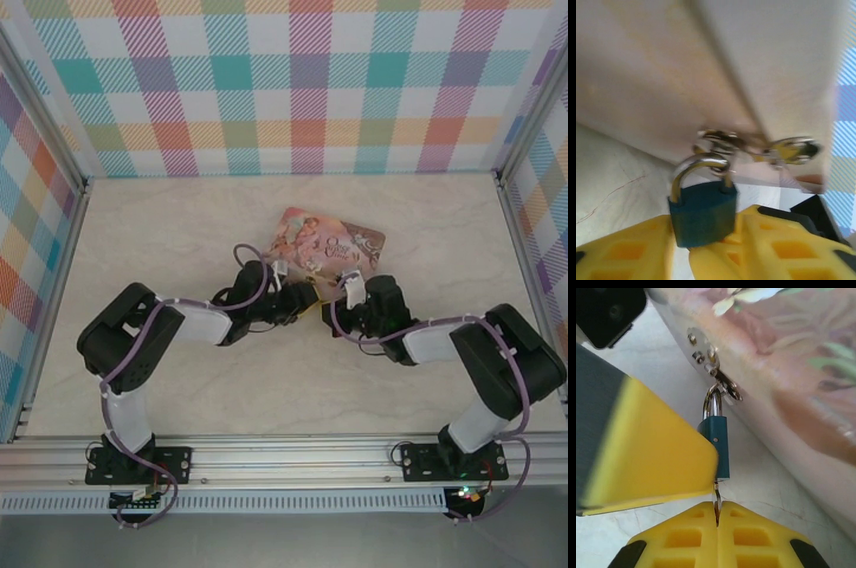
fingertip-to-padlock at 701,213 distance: 1.5 centimeters.
